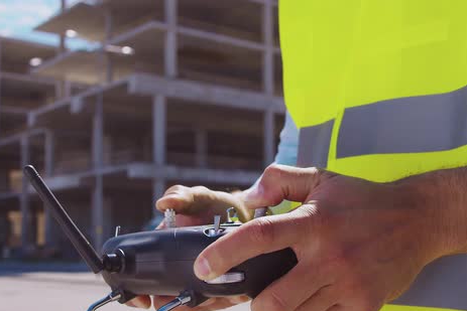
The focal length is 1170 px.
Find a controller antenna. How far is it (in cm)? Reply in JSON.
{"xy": [65, 220], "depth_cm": 97.6}
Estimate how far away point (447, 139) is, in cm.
107.7
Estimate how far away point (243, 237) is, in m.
0.93
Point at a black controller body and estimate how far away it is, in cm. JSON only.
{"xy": [177, 264], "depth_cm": 98.3}
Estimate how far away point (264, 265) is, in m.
0.94
